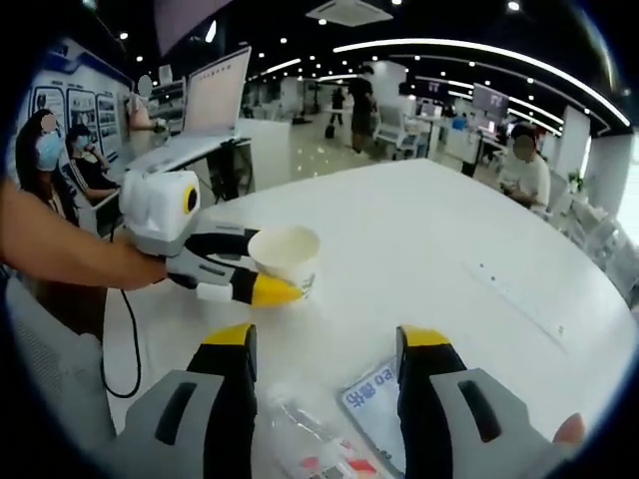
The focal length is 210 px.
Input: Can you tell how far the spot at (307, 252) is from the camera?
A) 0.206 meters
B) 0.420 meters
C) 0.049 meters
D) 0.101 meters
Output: A
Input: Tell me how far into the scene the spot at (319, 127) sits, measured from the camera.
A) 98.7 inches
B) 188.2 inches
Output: B
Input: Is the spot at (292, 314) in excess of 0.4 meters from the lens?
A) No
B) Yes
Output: A
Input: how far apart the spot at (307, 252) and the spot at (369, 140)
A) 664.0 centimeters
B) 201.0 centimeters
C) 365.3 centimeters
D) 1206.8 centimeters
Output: C
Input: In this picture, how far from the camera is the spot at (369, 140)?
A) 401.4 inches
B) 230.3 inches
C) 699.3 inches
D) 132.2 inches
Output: D
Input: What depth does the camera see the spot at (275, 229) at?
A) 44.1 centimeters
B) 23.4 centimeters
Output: B
